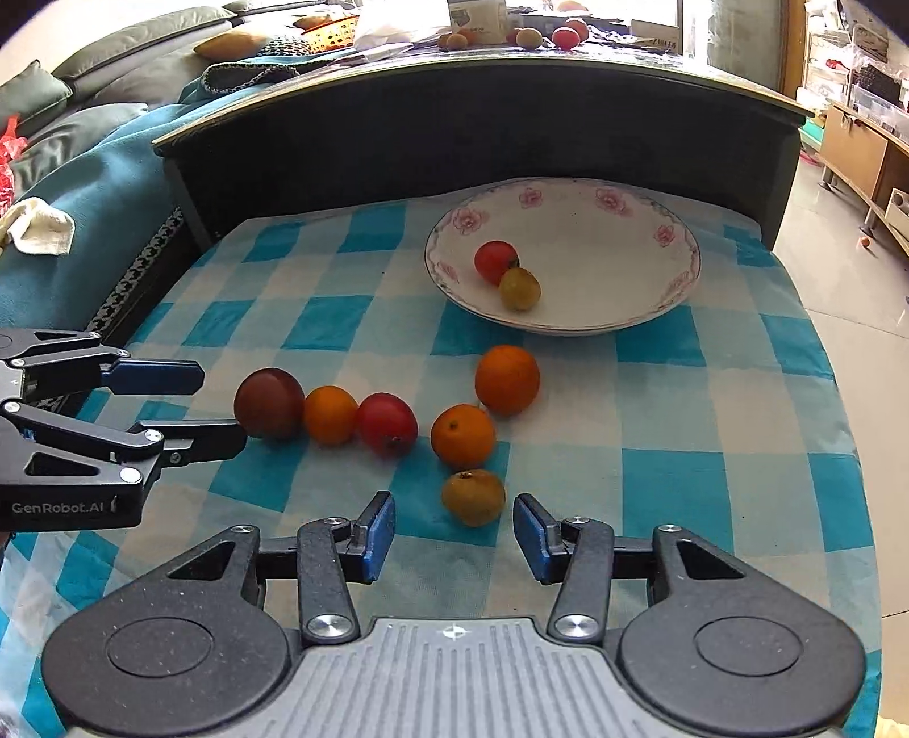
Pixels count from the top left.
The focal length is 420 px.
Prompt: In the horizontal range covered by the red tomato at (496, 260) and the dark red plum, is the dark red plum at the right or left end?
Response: Left.

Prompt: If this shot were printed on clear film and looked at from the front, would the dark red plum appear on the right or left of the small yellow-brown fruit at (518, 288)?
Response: Left.

